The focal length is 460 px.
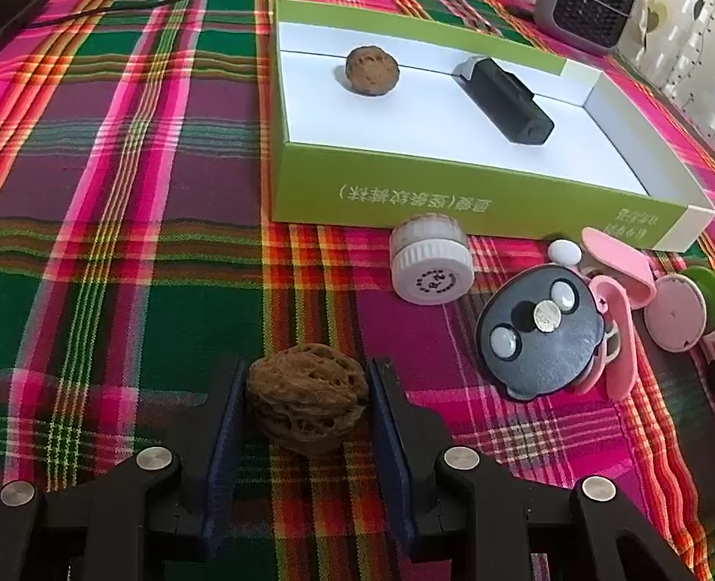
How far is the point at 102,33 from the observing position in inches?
8.96

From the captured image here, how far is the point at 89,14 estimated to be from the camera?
23.7 centimetres

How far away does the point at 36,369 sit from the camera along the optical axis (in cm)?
11.0

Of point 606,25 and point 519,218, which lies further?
point 606,25

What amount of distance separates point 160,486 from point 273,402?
38 millimetres

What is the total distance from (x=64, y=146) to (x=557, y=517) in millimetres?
214

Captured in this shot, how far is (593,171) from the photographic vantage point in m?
0.249

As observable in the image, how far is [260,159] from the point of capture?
184 mm

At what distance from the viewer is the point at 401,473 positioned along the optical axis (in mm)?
79

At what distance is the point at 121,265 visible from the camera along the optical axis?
0.139 m

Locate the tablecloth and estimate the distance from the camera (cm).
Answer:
(126,224), 14.9 cm

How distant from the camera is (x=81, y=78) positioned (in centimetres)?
19.5

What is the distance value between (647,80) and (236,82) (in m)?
0.523

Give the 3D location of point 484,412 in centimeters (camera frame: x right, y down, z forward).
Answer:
(4.1, 3.9, 14.0)

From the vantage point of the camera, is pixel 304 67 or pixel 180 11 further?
pixel 180 11

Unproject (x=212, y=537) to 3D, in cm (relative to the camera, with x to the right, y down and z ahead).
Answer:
(-2.3, 4.2, 6.7)

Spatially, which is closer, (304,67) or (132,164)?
(132,164)

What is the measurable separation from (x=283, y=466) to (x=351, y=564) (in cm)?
3.3
